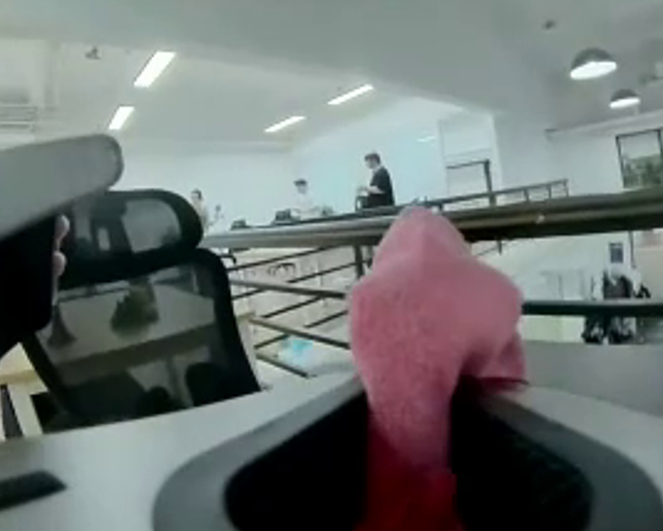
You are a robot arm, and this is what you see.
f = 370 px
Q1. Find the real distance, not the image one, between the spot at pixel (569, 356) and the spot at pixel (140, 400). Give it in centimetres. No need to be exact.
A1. 78 centimeters

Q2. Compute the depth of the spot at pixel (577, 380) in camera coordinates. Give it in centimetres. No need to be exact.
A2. 49 centimeters

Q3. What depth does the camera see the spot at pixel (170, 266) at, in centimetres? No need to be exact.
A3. 85 centimeters

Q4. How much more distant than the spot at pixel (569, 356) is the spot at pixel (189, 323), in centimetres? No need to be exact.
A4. 29 centimeters

